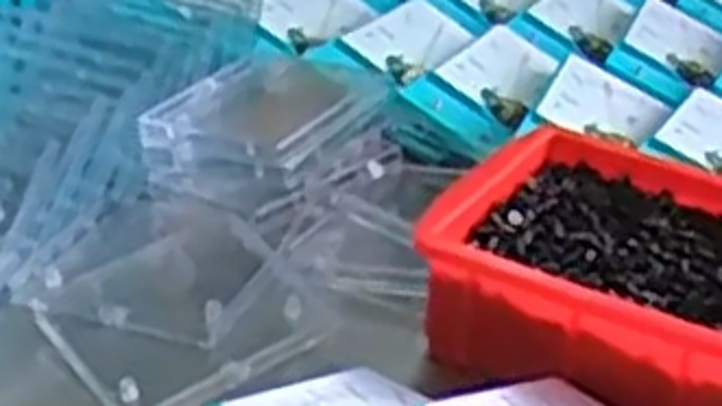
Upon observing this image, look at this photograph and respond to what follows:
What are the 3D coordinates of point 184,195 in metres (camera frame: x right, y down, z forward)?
(-0.084, -0.004, 0.685)

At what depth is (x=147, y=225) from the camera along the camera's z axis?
0.693 metres

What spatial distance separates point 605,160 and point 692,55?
18.5 centimetres

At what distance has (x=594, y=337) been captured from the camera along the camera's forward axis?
543 mm

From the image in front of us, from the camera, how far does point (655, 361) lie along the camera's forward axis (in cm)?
53.4

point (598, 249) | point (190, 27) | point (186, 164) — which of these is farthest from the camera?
point (190, 27)

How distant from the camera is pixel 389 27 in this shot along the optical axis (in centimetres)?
78.1

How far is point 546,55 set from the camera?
77.0 centimetres

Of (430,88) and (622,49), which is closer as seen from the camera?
(430,88)

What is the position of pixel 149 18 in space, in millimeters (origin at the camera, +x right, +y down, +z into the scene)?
(-111, -97, 745)

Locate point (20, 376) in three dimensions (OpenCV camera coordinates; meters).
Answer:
(-0.137, 0.070, 0.589)

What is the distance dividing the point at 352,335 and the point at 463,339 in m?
0.066

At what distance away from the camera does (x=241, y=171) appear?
667 millimetres

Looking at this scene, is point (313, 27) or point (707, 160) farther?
point (313, 27)

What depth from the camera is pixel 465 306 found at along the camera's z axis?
0.573 m

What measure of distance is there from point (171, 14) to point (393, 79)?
0.404 ft

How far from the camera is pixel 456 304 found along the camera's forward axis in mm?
575

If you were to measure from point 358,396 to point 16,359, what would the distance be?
158 millimetres

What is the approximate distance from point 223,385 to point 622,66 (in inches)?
12.75

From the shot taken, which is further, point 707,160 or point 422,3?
point 422,3

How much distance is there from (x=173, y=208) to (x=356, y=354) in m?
0.128

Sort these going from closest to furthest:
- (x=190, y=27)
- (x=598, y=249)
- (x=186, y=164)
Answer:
(x=598, y=249) → (x=186, y=164) → (x=190, y=27)

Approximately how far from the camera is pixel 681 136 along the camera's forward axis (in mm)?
694
